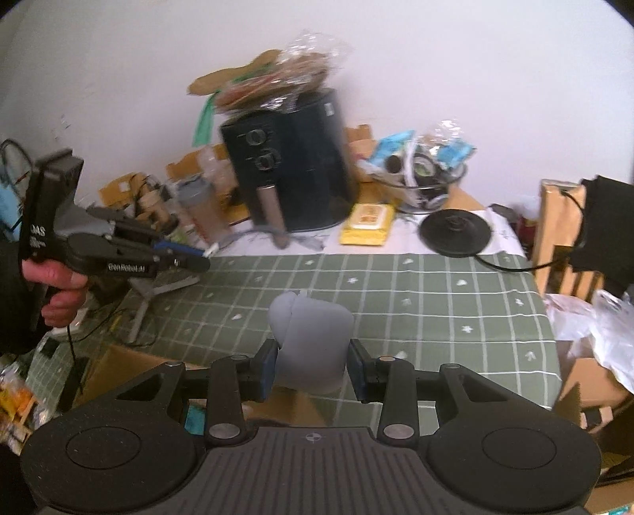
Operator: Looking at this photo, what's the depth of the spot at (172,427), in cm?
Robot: That's 5.2cm.
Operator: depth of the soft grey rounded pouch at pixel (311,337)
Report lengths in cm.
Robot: Around 13.0cm.
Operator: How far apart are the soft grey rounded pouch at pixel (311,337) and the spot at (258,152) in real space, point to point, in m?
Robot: Straight line: 0.496m.
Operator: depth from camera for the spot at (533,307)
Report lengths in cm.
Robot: Looks like 37.5cm.
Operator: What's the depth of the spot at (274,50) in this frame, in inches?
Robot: It's about 20.0in away.
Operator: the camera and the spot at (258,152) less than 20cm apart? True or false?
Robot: False
